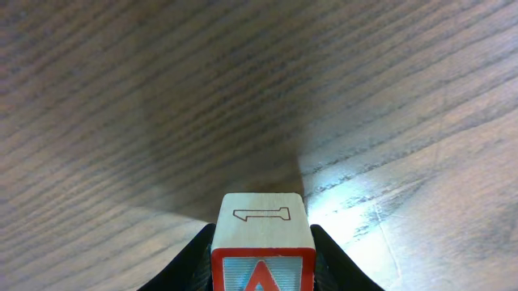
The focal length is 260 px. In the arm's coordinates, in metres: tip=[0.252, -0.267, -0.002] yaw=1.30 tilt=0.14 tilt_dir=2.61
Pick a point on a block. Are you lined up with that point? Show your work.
Block: pixel (263, 222)
Going straight down, the gripper lands at: (258, 238)
Error right in the picture ≈ 0.001 m
Error up in the picture ≈ 0.012 m
Picture right, in the arm's axes = (cos(yaw), sin(yaw)) = (cos(1.30), sin(1.30)) = (0.267, 0.964)
Picture up, in the arm's axes = (-sin(yaw), cos(yaw)) = (-0.964, 0.267)
Move = error right × picture right + error up × picture up = 0.001 × (0.267, 0.964) + 0.012 × (-0.964, 0.267) = (-0.011, 0.004) m
New position = tip + move = (0.252, -0.267) + (-0.011, 0.004) = (0.241, -0.263) m
Distance to move = √((-0.011)² + 0.004²) = 0.012 m
Lined up (within 0.02 m)? 0.012 < 0.02, so yes
